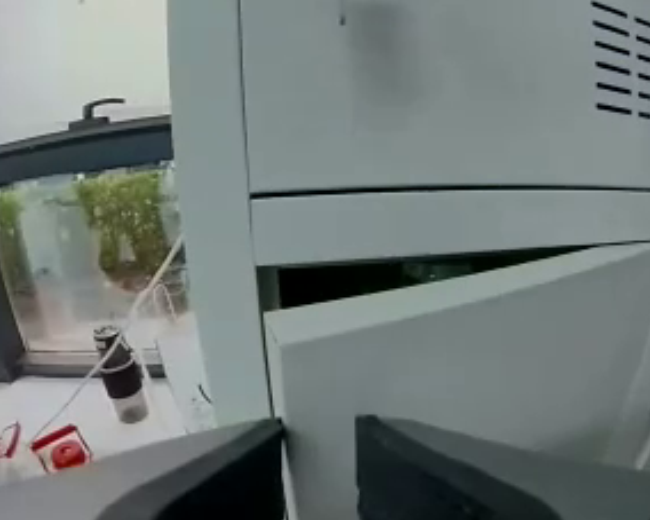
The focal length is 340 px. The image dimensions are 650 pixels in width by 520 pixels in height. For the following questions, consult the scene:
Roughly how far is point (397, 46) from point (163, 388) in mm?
996

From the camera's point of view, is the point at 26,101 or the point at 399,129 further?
the point at 26,101

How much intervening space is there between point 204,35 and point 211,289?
0.347 feet

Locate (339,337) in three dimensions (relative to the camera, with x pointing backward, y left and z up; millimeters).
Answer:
(-99, -4, -23)

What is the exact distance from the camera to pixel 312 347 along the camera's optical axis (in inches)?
3.86

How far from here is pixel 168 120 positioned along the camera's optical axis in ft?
2.478

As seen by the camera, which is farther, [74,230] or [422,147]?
[74,230]

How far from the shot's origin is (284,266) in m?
0.151

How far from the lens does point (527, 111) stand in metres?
0.140

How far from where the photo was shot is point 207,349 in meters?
0.154

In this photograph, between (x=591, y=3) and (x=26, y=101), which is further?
(x=26, y=101)

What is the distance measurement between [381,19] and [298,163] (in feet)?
0.227

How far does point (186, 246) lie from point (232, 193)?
0.030m

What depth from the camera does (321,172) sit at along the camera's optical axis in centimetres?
13.8

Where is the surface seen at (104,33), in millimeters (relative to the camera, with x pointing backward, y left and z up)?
(-687, 558, 574)

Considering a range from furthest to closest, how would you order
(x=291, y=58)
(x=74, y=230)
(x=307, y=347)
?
(x=74, y=230) > (x=291, y=58) > (x=307, y=347)

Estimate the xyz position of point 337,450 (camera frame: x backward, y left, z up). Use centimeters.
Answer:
(-10.5, -0.4, -6.2)

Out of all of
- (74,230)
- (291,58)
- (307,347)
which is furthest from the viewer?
(74,230)

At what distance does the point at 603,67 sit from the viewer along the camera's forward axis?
0.450 feet

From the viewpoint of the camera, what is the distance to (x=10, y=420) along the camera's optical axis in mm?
694

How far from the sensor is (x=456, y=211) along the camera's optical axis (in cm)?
15.0

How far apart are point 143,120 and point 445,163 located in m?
0.844

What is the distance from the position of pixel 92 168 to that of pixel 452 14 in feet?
3.029
